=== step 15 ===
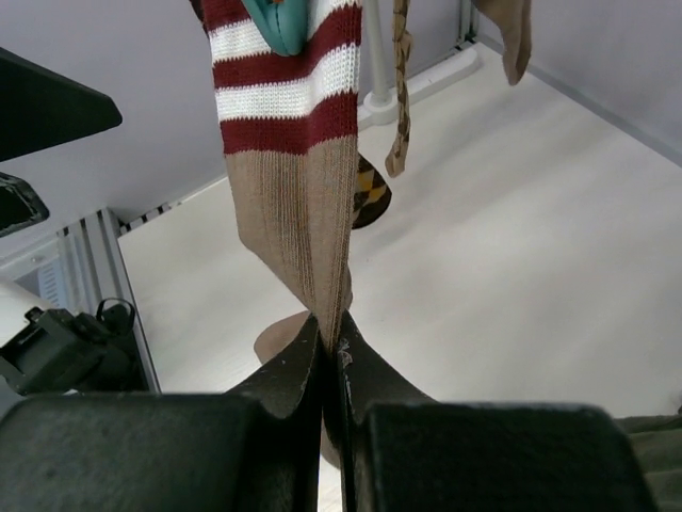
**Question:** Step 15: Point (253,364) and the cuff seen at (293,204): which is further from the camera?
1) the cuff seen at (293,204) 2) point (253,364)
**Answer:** 2

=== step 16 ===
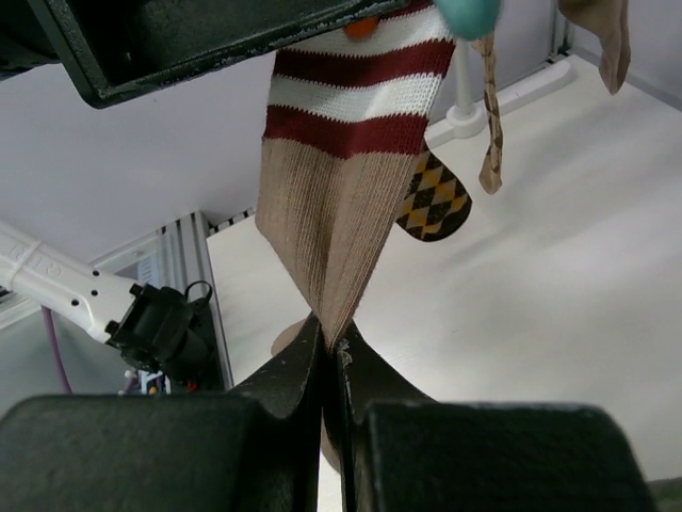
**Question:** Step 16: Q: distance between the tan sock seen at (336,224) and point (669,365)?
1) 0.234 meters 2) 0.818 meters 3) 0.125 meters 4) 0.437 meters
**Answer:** 4

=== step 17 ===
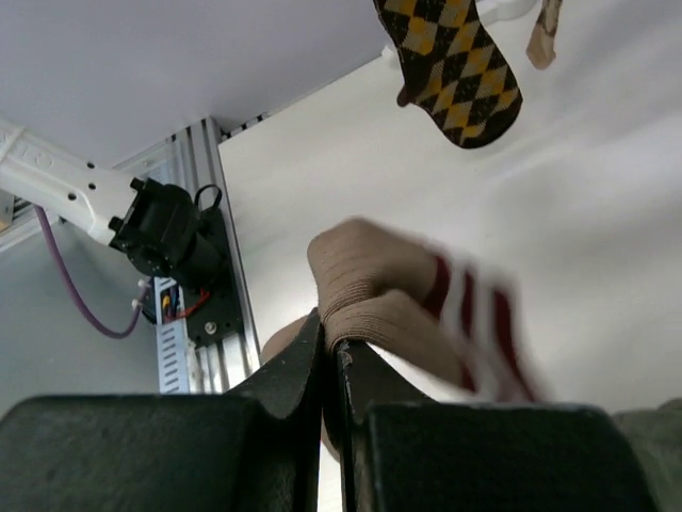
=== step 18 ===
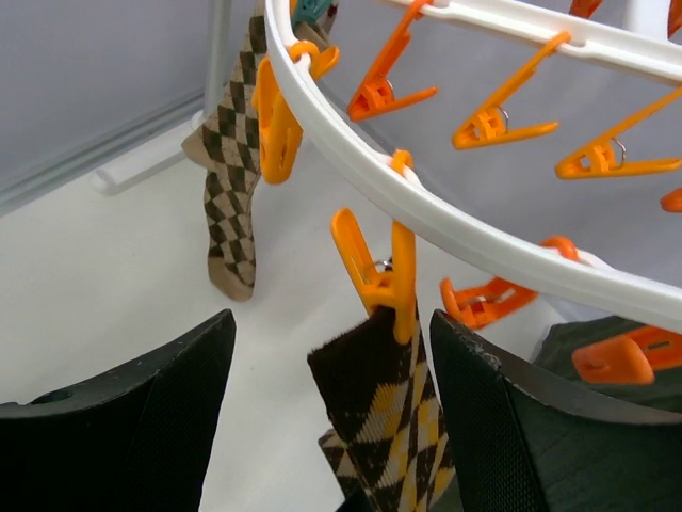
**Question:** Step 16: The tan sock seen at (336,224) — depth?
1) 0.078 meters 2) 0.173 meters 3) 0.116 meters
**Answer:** 3

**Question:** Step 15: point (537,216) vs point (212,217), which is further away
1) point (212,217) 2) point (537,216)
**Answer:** 1

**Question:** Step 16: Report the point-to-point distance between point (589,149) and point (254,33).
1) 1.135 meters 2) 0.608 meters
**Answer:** 2

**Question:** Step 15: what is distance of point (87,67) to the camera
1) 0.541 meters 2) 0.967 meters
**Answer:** 1

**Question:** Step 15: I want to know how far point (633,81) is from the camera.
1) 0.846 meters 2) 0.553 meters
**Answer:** 2

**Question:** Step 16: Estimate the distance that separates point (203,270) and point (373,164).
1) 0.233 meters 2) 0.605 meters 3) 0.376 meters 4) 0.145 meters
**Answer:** 2

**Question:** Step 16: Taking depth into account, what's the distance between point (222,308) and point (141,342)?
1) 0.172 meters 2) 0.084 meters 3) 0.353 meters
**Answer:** 1

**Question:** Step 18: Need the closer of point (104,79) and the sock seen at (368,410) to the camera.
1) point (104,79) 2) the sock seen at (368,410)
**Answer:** 2

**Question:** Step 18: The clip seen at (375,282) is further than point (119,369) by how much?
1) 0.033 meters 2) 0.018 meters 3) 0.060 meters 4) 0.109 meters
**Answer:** 3

